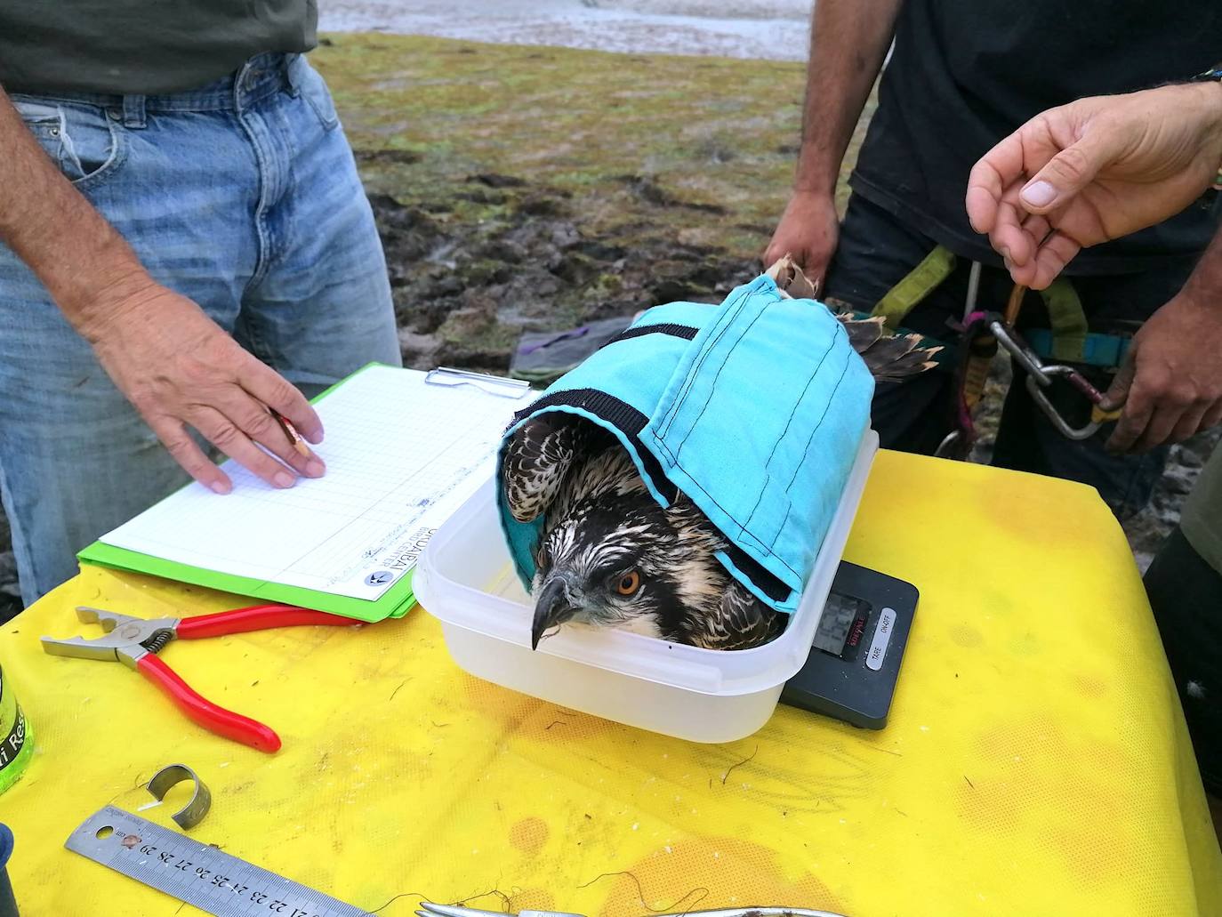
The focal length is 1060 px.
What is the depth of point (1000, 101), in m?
0.89
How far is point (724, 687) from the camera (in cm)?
51.6
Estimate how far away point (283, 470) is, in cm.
76.8
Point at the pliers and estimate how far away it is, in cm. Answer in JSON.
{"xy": [163, 630], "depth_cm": 64.4}
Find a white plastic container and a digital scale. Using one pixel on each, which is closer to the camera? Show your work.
White plastic container: at (608, 655), depth ≈ 53.4 cm
Digital scale: at (856, 648), depth ≈ 62.7 cm
Comparison: 53.4 < 62.7
Closer to the camera: white plastic container
